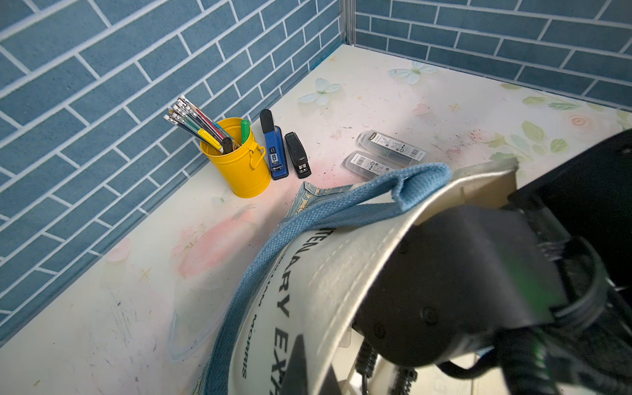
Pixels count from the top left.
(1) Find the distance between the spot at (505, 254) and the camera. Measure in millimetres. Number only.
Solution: 76
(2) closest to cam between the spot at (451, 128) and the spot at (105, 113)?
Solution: spot at (105, 113)
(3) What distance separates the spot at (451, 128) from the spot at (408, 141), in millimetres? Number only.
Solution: 94
